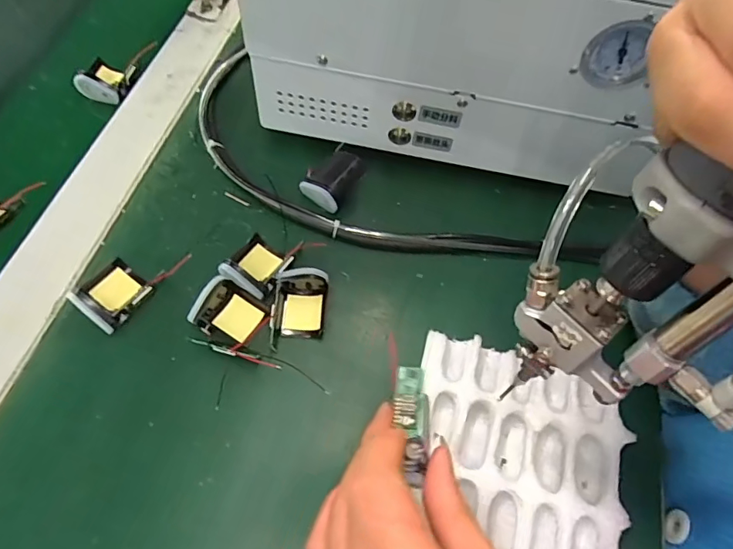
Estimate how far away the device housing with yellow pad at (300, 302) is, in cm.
32.6
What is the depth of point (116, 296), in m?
0.31
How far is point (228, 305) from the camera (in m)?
0.31
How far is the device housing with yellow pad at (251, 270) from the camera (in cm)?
33.6
